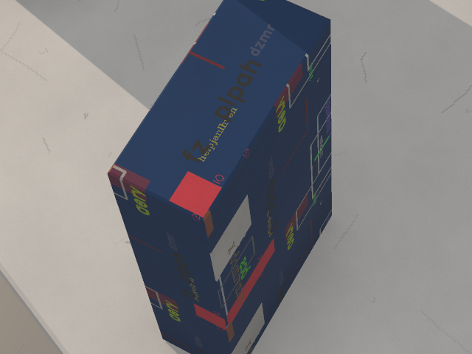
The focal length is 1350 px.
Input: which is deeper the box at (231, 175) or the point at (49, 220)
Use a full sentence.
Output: Between the box at (231, 175) and the point at (49, 220), the one lying at greater depth is the point at (49, 220).
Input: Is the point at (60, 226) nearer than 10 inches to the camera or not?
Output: No
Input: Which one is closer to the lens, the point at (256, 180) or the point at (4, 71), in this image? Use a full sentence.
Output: Of the point at (256, 180) and the point at (4, 71), the lower depth value goes to the point at (256, 180).
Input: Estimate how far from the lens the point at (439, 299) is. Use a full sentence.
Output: The camera sees the point at (439, 299) at a depth of 23.7 inches.
